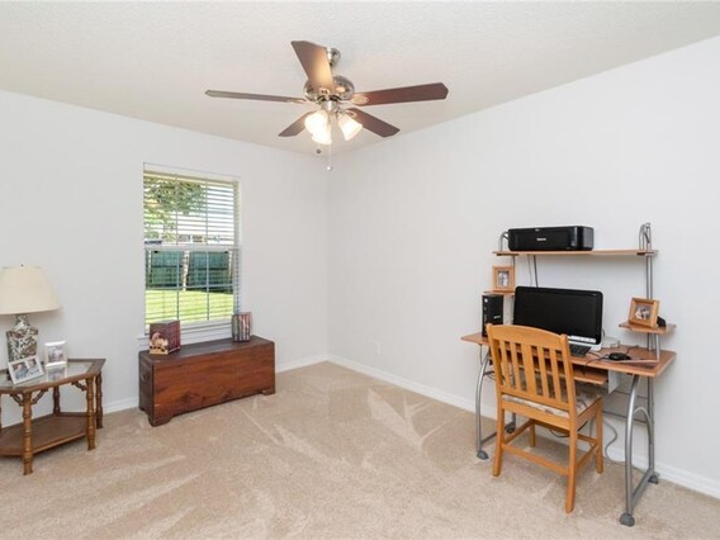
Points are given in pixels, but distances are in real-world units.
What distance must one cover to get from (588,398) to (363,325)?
95.4 inches

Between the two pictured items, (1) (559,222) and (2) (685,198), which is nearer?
(2) (685,198)

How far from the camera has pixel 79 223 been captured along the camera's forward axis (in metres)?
3.07

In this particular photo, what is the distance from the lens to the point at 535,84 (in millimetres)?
2719

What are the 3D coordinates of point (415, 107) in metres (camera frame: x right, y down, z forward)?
(0.43, -1.27, 3.11)

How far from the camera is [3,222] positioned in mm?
2773

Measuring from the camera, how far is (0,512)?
6.44ft

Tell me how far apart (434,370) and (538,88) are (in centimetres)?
239

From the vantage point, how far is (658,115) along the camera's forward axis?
7.72 ft

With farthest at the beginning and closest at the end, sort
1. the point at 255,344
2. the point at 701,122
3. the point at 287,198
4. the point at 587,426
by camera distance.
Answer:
the point at 287,198, the point at 255,344, the point at 587,426, the point at 701,122

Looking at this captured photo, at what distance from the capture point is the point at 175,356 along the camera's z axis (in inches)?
126

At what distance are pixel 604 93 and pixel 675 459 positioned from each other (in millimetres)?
2235

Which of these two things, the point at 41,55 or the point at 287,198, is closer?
the point at 41,55

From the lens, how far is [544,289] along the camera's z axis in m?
2.63

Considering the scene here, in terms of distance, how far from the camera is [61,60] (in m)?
2.32

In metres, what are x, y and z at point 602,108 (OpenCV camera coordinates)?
(1.54, -1.02, 2.56)

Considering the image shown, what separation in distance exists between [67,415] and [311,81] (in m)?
2.88

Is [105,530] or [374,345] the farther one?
[374,345]

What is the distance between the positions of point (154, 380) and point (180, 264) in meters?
1.13

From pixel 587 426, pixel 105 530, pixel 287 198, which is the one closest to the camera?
pixel 105 530

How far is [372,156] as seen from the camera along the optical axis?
4163mm

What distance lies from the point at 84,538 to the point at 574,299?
2872mm

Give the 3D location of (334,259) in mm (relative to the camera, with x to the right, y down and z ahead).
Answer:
(-308, -127, 4682)
